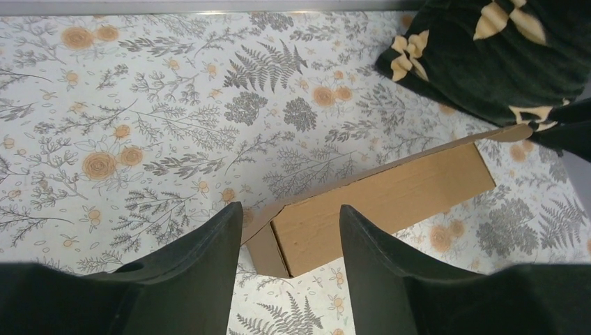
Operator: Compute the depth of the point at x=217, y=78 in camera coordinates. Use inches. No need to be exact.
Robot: about 19 inches
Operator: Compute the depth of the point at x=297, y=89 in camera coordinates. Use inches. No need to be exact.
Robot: about 20 inches
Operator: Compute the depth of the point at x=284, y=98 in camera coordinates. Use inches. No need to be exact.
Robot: about 20 inches
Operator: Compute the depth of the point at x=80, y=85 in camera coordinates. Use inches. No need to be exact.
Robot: about 17 inches
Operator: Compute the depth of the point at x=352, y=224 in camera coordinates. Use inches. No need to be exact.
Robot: about 5 inches
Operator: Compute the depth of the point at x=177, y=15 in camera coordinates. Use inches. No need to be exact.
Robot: about 19 inches
